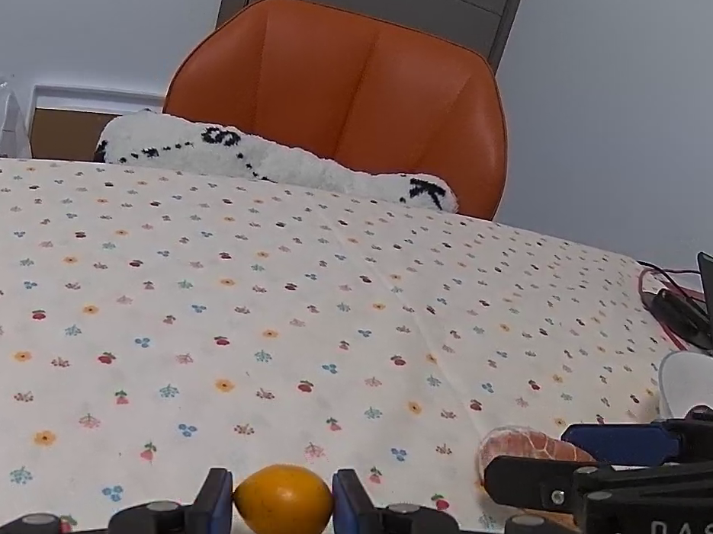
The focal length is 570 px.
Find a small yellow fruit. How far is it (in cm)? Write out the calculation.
Position in the image: (284, 504)
Edges: (250, 528), (322, 480)
Apparent size = sqrt((322 - 250)^2 + (528 - 480)^2) = 87 px
Physical size ≈ 2.3 cm
Depth = focal length * physical size / apparent size = 570 * 2.3 / 87 = 15.1 cm
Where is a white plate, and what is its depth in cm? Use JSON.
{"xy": [692, 377], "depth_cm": 29.8}
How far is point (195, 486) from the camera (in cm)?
19.4
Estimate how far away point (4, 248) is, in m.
0.287
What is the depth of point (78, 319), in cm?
25.3
